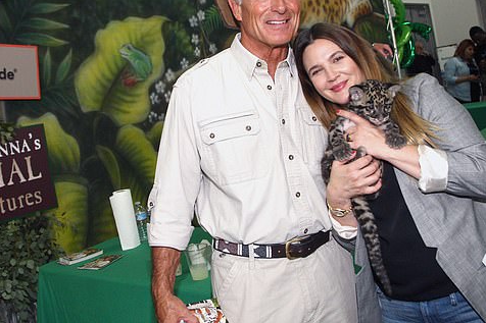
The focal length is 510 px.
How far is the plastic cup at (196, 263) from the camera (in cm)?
218.4
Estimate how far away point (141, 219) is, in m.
3.210
